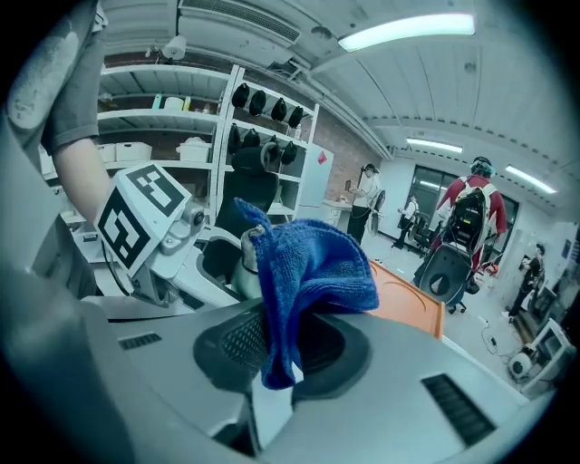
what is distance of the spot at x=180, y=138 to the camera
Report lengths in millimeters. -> About 1226 millimeters.
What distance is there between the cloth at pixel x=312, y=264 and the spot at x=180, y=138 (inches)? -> About 82.6 inches.
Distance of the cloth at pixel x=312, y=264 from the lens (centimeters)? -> About 9.5 centimeters.
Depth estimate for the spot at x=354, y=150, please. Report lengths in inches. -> About 120.4 inches.
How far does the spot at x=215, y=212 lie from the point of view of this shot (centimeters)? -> About 127.4 centimeters.
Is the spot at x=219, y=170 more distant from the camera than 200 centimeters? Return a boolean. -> False
